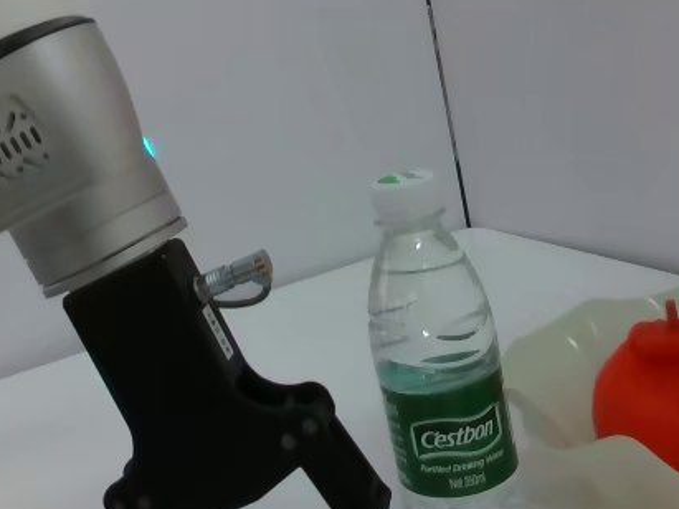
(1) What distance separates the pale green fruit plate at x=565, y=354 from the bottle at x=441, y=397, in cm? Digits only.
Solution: 13.9
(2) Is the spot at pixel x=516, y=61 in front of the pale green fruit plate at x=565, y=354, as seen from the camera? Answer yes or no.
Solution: No.
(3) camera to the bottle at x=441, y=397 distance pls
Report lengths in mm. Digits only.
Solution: 458
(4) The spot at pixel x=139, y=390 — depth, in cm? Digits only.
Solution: 35.7
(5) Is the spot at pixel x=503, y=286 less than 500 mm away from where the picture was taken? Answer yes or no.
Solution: No.
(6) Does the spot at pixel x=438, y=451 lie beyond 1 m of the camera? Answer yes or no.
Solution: No.
